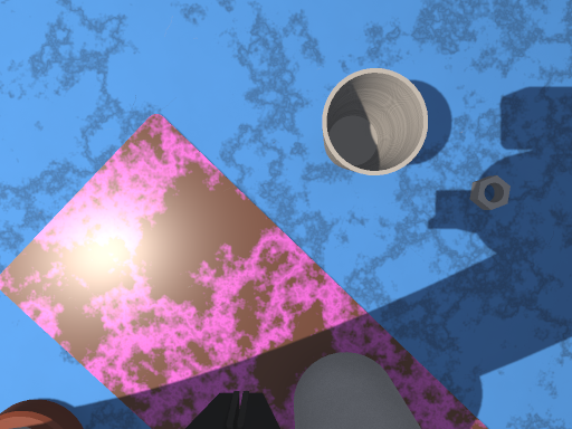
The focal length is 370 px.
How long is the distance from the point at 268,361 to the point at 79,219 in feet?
0.676

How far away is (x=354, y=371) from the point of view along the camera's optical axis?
28.9 cm

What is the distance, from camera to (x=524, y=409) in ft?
1.085

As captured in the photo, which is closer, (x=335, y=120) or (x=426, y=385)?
(x=335, y=120)

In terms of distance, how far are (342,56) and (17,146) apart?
0.291m

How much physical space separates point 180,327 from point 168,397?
0.063m

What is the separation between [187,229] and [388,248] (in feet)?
0.581

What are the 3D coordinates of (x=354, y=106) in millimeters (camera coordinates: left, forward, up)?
(-55, 295, 87)

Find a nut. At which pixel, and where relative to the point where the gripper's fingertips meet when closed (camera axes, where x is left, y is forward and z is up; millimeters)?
(498, 194), offset (-195, 216, 68)

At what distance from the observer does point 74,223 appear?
1.043ft

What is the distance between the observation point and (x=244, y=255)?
32.1cm

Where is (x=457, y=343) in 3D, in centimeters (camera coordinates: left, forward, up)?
(-15.3, 32.8, -11.5)

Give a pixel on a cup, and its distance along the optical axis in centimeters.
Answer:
(374, 122), 30.8 centimeters

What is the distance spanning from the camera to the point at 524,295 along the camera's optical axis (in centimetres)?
32.7

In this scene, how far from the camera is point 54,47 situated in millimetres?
313

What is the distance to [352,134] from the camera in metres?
0.315

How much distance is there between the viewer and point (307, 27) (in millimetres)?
315
